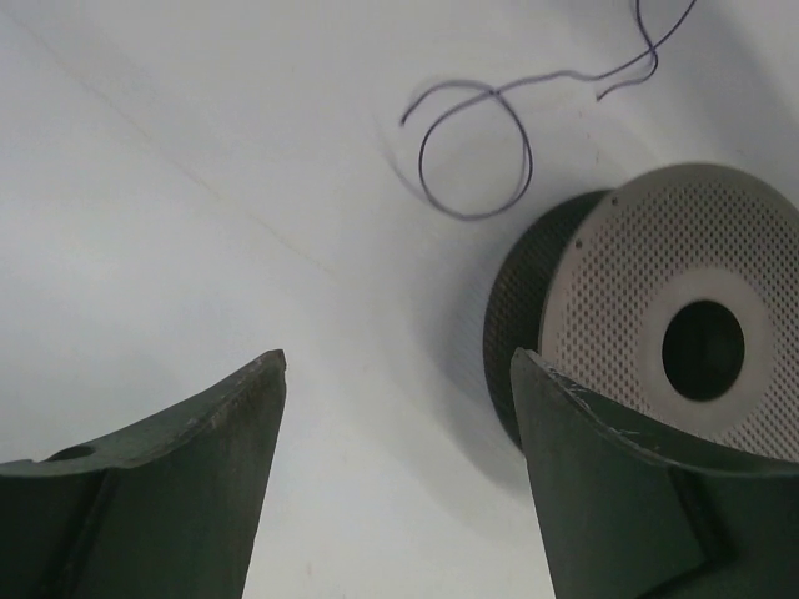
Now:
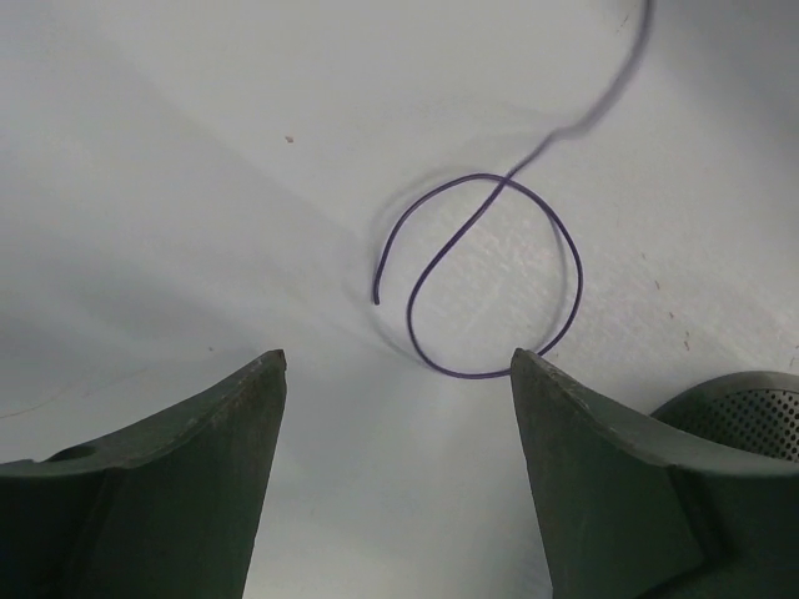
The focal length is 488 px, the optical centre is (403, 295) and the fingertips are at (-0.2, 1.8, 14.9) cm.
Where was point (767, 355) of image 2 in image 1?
[640, 169]
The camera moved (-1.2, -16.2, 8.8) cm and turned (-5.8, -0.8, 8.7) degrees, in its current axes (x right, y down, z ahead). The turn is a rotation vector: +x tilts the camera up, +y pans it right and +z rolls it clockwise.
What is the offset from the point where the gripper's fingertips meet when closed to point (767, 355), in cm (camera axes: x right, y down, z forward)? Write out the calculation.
Same point in image 1: (640, 169)
Lens distortion: small
Corrected for the turn = (640, 169) rotated by (5.8, 0.8, -8.7) degrees = (631, 77)
Shift in y = 77 - 355 = -278 px
Pixels from centre = 77 - 295 = -218 px
Depth = (focal length · move down - pixels from centre · move ahead) / shift = (488 · (-16.2) - (-218) · 8.8) / (-278) = (-7905.6 - (-1918.4)) / (-278) = -5987.2 / (-278) = 21.5 cm
Right of the camera ≈ 16.3 cm
Down from the camera ≈ 2.7 cm
Offset = (right, down, depth) - fingertips = (16.3, 2.7, 21.5) - (-0.2, 1.8, 14.9) = (16.5, 0.9, 6.6) cm
Is that point where the fingertips would close? no
